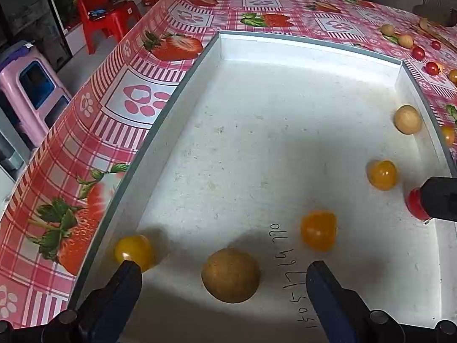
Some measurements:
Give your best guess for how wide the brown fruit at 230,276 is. I'd say 0.028 meters.
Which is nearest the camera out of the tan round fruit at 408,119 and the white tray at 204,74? Pretty sure it's the tan round fruit.
